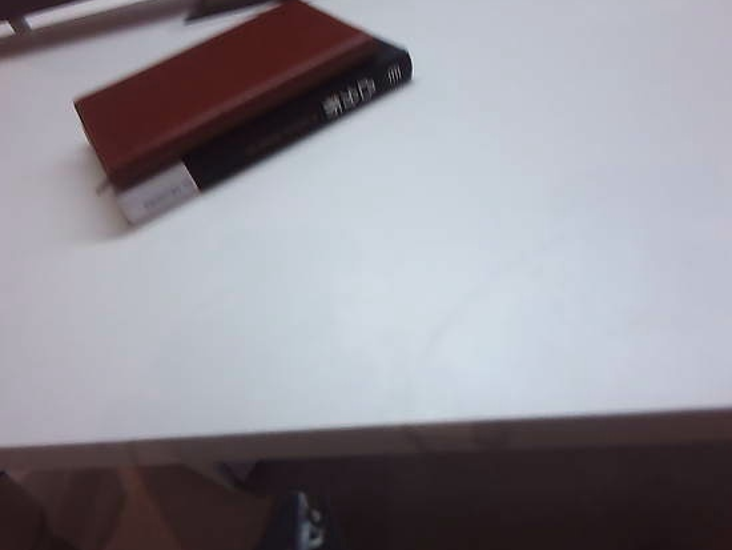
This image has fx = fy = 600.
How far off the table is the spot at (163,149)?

roughly 0.039 m

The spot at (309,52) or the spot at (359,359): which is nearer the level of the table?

the spot at (359,359)

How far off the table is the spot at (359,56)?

roughly 0.033 m

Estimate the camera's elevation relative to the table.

roughly 0.229 m

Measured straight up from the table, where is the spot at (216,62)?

roughly 0.045 m

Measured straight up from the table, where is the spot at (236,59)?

roughly 0.044 m

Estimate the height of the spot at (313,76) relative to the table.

roughly 0.036 m

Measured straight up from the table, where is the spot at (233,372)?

roughly 0.000 m

